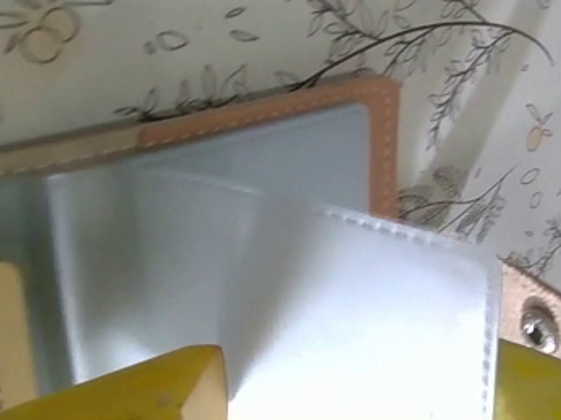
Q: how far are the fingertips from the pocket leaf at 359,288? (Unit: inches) around 0.7 in
